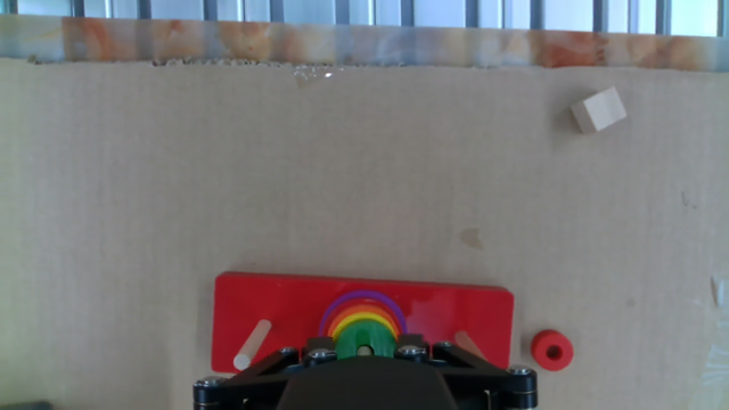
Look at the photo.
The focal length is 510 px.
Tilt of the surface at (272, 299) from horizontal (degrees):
20 degrees
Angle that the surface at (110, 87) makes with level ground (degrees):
0 degrees
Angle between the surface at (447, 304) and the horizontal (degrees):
23 degrees
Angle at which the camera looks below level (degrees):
88 degrees
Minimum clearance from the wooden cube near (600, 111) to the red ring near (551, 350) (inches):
4.8 inches
